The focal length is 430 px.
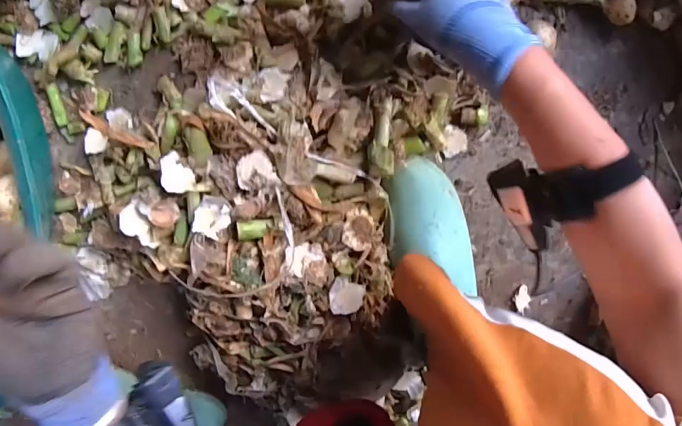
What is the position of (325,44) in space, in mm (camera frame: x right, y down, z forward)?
(-14, -164, 395)

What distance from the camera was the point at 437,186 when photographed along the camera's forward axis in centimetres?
44.8

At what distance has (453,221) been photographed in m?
0.458

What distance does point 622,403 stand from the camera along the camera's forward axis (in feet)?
0.467

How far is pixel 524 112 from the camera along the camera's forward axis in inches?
10.81

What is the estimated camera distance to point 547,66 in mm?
271

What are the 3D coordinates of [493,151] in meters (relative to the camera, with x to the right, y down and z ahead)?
(0.174, -0.074, 0.471)

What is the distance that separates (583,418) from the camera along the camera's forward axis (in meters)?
0.140

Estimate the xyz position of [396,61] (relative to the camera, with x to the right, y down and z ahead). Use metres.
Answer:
(0.055, -0.152, 0.409)

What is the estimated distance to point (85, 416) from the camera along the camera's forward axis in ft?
0.722

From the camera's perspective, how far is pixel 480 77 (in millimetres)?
289

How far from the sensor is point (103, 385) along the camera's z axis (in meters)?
0.235
